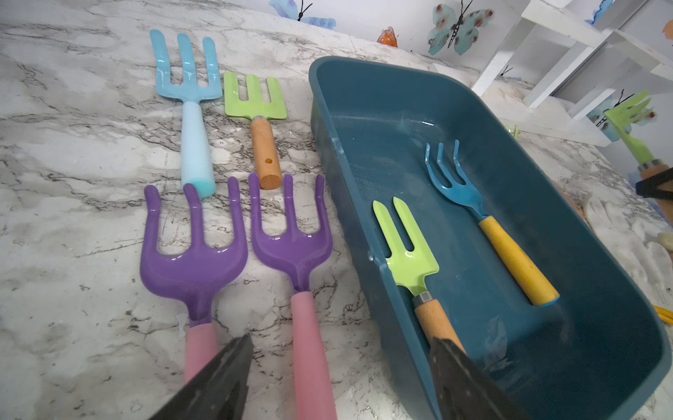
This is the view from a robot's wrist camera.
Which is the more faraway one, the wooden handle at (437, 321) or the yellow handle at (517, 259)?
The yellow handle
Which is the more faraway one, the surface at (453, 195) or the surface at (582, 406)?
The surface at (453, 195)
Which is the more faraway one, the surface at (179, 50) or the surface at (292, 292)?
The surface at (179, 50)
Which is the more faraway one, the surface at (213, 77) or the surface at (495, 27)?
The surface at (495, 27)
